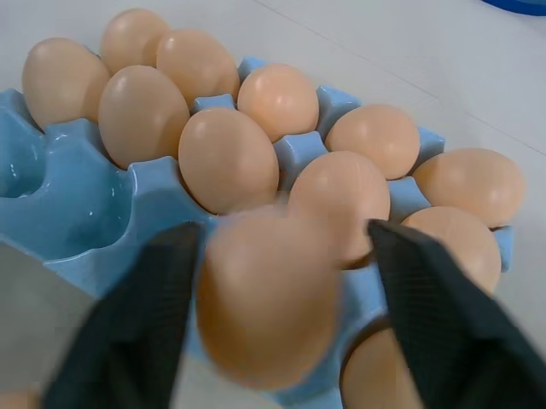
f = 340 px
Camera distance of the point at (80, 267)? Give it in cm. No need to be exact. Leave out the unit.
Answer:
12
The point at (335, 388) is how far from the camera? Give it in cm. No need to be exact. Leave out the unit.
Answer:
10
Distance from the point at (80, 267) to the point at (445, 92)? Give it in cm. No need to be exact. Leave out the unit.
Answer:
25
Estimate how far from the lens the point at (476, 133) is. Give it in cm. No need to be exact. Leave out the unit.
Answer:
21
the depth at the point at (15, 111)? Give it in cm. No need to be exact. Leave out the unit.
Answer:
16
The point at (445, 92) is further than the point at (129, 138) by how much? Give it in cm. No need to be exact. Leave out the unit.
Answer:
10
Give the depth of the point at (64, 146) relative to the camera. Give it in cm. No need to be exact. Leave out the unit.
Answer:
14
